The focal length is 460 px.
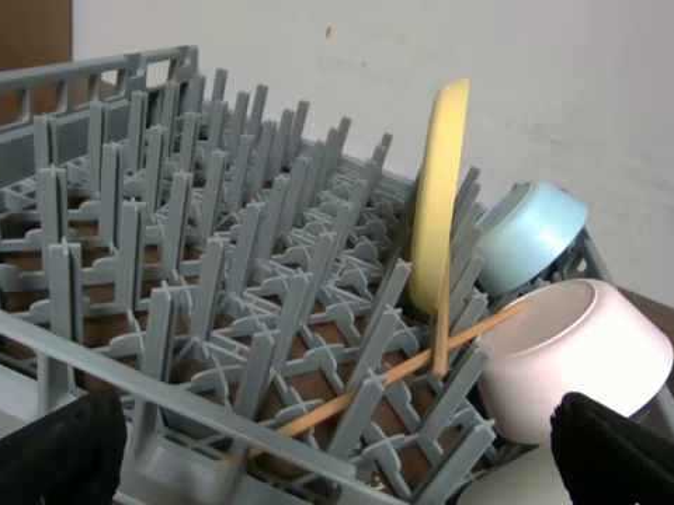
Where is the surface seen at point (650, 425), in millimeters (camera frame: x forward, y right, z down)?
(245, 171, 95)

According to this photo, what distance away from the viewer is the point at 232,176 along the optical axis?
45.1cm

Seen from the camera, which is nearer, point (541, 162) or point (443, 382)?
point (443, 382)

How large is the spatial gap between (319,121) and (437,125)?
34.7 cm

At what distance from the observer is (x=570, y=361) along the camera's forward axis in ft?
0.796

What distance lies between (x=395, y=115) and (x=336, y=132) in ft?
0.312

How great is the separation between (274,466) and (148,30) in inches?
23.19

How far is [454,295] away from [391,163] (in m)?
0.303

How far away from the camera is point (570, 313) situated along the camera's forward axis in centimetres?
26.6

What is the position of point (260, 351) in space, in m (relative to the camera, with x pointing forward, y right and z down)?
(0.220, -0.037, 0.048)

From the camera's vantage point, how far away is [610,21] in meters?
0.480

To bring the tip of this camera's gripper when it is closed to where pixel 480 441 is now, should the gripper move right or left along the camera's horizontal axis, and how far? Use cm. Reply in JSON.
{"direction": "right", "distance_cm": 6.6}

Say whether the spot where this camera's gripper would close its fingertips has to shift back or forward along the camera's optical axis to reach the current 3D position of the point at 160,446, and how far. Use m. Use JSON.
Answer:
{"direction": "forward", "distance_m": 0.088}

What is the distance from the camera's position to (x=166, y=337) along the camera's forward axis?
22.9 centimetres

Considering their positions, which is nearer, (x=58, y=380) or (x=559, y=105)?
(x=58, y=380)

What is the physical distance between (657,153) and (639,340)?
38.7 cm

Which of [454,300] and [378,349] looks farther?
[454,300]

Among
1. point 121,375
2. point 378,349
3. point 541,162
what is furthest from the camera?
point 541,162

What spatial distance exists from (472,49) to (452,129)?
30.6 cm

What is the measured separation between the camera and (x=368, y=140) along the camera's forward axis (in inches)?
23.78

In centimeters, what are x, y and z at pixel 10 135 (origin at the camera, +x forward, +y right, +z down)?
(35.4, -25.5, -9.1)

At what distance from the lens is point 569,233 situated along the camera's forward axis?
0.369 metres

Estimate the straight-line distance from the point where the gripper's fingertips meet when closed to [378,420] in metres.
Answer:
0.222

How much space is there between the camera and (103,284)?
0.328 metres

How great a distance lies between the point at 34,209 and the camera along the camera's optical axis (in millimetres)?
359

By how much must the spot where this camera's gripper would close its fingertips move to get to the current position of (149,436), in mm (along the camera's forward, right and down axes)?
(86, -75, 40)

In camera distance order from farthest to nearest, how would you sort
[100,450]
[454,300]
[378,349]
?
[454,300]
[378,349]
[100,450]
